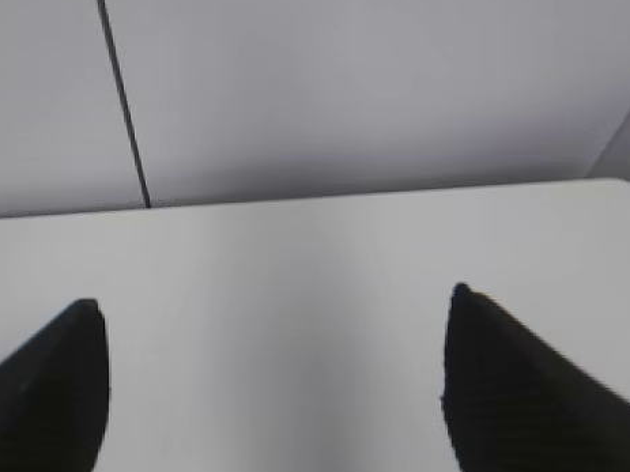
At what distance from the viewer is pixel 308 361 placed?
43.6 centimetres

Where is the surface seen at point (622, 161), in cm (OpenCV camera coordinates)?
(25.6, -6.3, 57.2)

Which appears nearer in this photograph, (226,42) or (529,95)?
(226,42)

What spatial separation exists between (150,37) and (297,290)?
19.3cm

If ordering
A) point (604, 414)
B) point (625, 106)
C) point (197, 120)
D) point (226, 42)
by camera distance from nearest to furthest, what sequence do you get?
1. point (604, 414)
2. point (226, 42)
3. point (197, 120)
4. point (625, 106)

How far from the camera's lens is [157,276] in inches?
18.04

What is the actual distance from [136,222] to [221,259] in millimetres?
69

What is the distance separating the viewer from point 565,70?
45.9cm

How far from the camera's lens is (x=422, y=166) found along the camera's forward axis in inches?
20.99

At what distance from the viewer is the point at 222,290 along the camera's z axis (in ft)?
1.497

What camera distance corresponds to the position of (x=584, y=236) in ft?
1.628

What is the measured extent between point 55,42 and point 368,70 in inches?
7.45

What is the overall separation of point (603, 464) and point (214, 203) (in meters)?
0.471

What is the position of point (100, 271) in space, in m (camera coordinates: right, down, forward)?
(-0.149, 0.024, 0.458)

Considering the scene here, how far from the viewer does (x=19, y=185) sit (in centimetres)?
47.3

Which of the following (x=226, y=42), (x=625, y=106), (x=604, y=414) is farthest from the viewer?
(x=625, y=106)

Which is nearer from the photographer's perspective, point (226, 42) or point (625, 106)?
point (226, 42)

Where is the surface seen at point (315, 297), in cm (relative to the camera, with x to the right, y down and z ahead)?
(0.0, 4.2, 45.9)

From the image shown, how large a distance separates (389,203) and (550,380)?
0.412 m

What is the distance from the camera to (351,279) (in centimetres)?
46.7

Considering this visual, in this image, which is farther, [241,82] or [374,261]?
[374,261]

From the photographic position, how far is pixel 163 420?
412mm

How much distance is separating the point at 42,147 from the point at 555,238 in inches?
14.38
